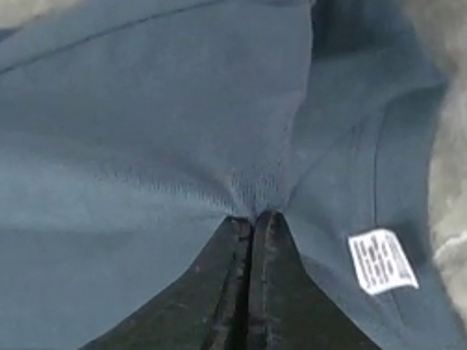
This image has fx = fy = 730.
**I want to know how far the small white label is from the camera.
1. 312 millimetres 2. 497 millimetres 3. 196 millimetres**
1. 312 millimetres

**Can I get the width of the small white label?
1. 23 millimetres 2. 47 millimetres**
1. 23 millimetres

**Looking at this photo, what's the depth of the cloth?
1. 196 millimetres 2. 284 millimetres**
2. 284 millimetres

